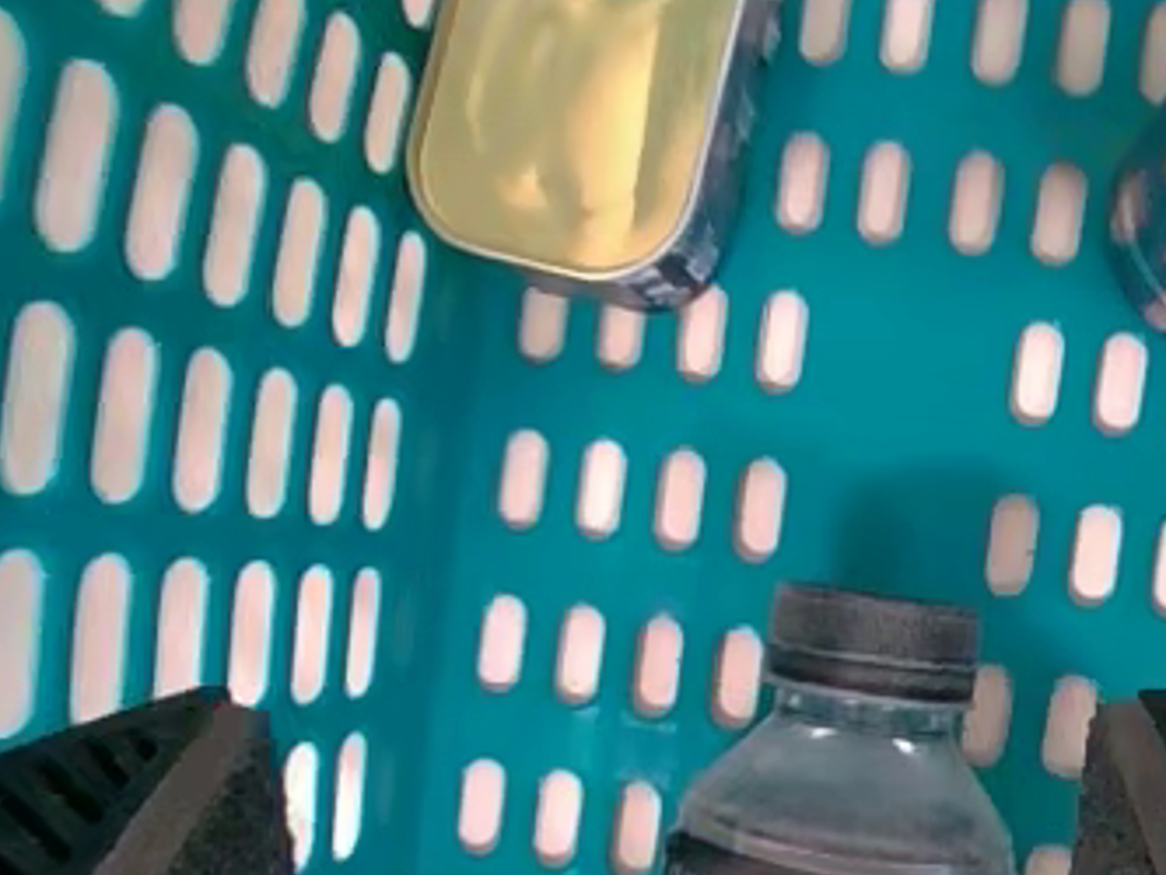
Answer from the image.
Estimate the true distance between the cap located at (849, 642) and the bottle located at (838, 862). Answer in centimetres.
3.9 cm

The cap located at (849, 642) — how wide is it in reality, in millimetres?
18 mm

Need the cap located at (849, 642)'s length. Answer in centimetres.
3.9 cm

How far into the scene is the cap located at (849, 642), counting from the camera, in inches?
9.7 in

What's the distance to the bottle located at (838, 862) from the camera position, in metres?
0.234 m

